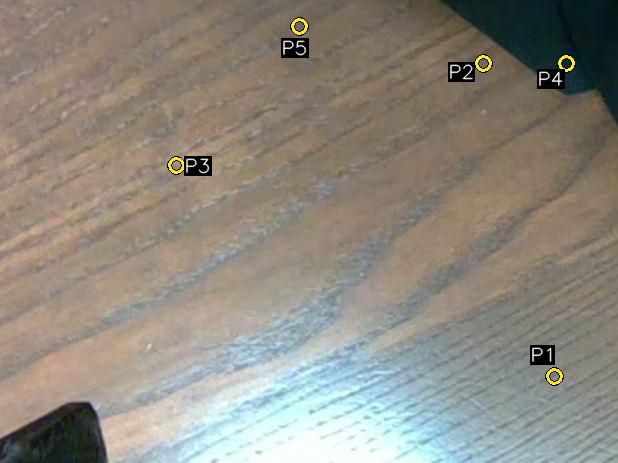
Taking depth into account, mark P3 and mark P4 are 0.136m apart.
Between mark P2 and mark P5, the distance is 0.065m.
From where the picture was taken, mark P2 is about 0.228m away.
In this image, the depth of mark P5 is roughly 0.234m.
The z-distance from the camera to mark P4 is 0.209m.
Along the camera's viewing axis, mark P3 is 0.242m out.
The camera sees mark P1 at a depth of 0.234m.
